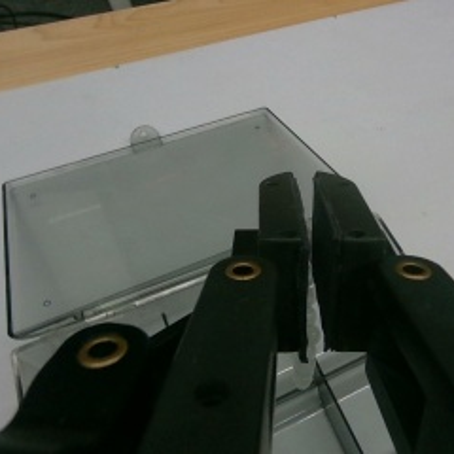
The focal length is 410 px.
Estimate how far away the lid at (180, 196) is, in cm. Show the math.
Physical size ≈ 20.4 cm
Edge pixels: (9, 267), (304, 145)
Size in the image = √((304 - 9)² + (267 - 145)²) = 319 px
Depth = focal length · physical size / size in the image = 410 · 20.4 / 319 = 26.2 cm
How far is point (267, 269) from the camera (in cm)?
7.7
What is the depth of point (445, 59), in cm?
36.7
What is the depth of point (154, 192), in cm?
26.8
